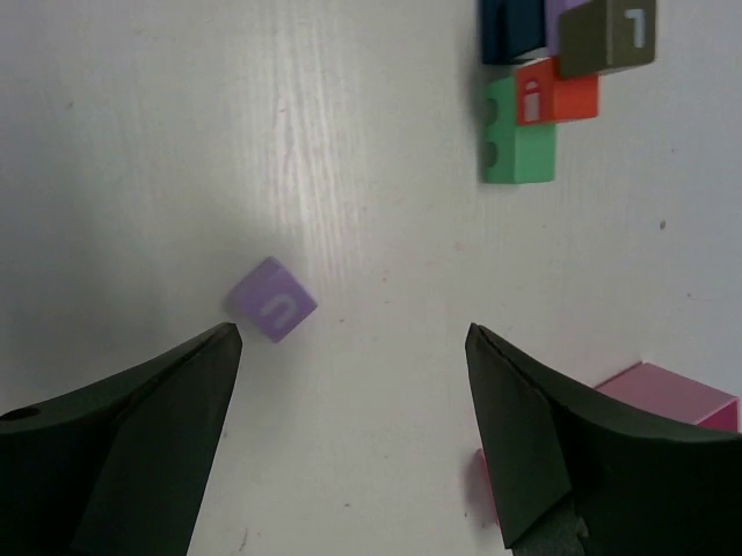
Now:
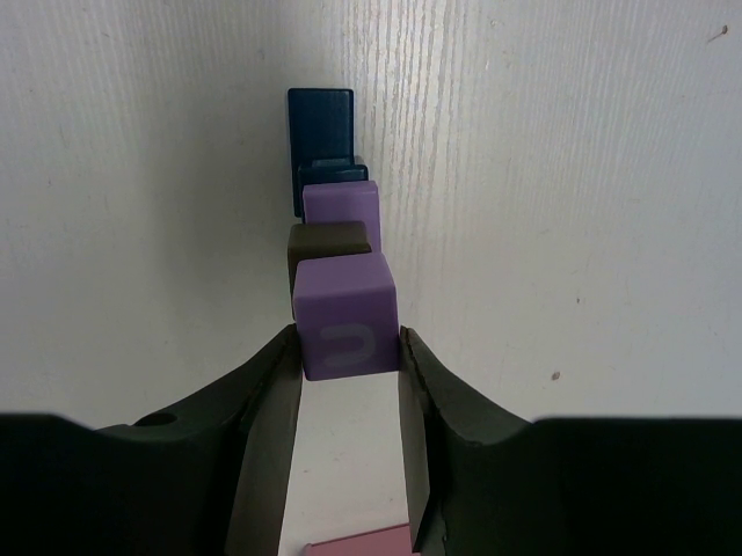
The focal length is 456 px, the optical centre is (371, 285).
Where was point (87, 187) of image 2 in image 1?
[307, 34]
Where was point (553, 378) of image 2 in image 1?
[661, 227]
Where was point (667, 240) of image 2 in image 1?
[726, 91]
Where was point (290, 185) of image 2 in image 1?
[477, 39]
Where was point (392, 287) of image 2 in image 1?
moved
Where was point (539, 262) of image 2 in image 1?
[649, 113]
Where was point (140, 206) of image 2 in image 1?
[353, 56]
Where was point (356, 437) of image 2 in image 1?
[524, 306]
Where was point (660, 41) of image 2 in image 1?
out of view
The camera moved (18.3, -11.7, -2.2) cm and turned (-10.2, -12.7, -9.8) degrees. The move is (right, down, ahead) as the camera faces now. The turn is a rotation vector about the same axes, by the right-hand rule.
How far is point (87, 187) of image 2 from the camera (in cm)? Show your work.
Match in image 1: (307, 34)
Lens distortion: small
With the camera's turn undone = (307, 34) rotated by (10.2, 12.7, 9.8) degrees = (464, -85)
Disparity in x = 464 - 87 = 377 px
Pixels from centre = 464 - 371 = 93 px
Depth = (focal length · move right - pixels from centre · move ahead) / disparity = (456 · 18.3 - 93 · (-2.2)) / 377 = (8344.8 - (-204.6)) / 377 = 8549.4 / 377 = 22.7 cm
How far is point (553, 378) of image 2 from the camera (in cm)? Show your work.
Match in image 1: (661, 227)
Lens distortion: small
With the camera's turn undone = (661, 227) rotated by (10.2, 12.7, 9.8) degrees = (859, 194)
Disparity in x = 859 - 553 = 306 px
Pixels from centre = 859 - 371 = 488 px
Depth = (focal length · move right - pixels from centre · move ahead) / disparity = (456 · 18.3 - 488 · (-2.2)) / 306 = (8344.8 - (-1073.6)) / 306 = 9418.4 / 306 = 30.8 cm
